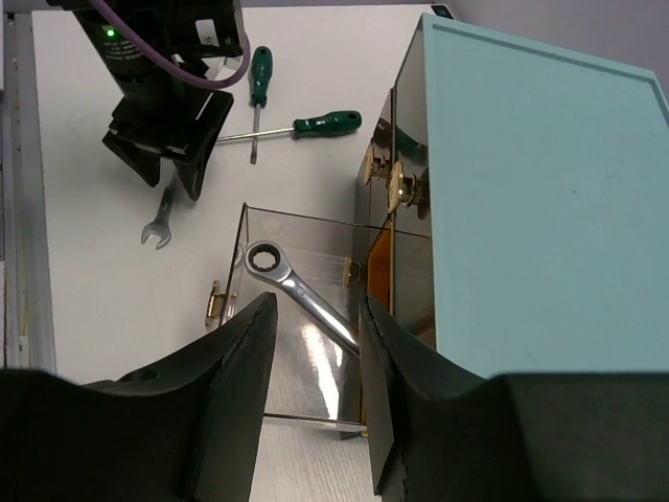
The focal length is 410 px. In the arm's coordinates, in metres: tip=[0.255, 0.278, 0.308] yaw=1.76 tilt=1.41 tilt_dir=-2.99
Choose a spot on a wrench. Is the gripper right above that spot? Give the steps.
Wrench: at (279, 274)
Spot straight below the gripper: (263, 419)
Error right in the image ~ -0.003 m
Error up in the image ~ 0.107 m
Image right, in the arm's axes = (cos(yaw), sin(yaw)) = (cos(1.76), sin(1.76)) = (-0.188, 0.982)
Image up, in the arm's axes = (-sin(yaw), cos(yaw)) = (-0.982, -0.188)
Move = error right * image right + error up * image up = -0.003 * (-0.188, 0.982) + 0.107 * (-0.982, -0.188) = (-0.105, -0.023) m
Goal = tip + move = (0.255, 0.278) + (-0.105, -0.023) = (0.150, 0.255) m
Distance to move = sqrt((-0.105)**2 + (-0.023)**2) = 0.107 m
Lined up (within 0.02 m)? 0.107 >= 0.02, so no
